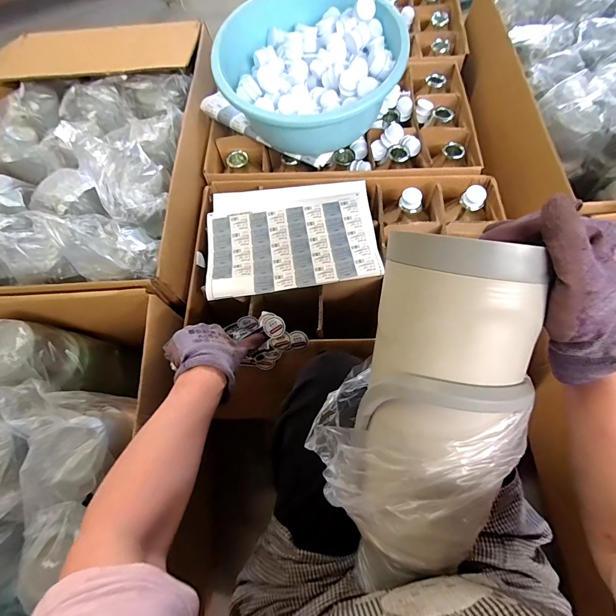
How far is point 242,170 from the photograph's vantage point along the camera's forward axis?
2.548 feet

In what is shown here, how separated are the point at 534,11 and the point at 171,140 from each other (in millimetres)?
887

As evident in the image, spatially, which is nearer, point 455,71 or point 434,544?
point 434,544

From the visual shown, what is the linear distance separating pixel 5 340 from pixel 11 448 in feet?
0.520

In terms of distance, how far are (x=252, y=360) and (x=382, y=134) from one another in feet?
1.797

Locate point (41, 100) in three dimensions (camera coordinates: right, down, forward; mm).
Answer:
(-583, -453, 794)

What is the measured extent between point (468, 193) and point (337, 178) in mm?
258

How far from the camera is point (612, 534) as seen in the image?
11.13 inches

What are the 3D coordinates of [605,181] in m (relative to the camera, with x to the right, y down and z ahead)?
(0.601, -0.253, 0.681)

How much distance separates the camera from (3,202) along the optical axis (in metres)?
0.659

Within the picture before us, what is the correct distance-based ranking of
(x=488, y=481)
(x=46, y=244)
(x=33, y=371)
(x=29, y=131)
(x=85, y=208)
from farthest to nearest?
(x=29, y=131) → (x=85, y=208) → (x=46, y=244) → (x=33, y=371) → (x=488, y=481)

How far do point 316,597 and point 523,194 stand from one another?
0.787 meters

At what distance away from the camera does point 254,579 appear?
1.325 feet

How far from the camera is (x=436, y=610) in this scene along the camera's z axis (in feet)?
0.783

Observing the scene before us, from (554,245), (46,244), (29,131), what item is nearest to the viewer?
(554,245)

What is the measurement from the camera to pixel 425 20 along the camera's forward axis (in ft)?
3.044

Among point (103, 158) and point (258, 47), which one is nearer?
point (103, 158)

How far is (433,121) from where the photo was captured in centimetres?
79.1

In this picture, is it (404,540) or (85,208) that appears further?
(85,208)

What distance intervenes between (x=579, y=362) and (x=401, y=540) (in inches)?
8.40

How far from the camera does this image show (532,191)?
68.4 cm

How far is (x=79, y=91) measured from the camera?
0.774 m

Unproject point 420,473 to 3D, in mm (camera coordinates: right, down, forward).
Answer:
(93, 136, 275)
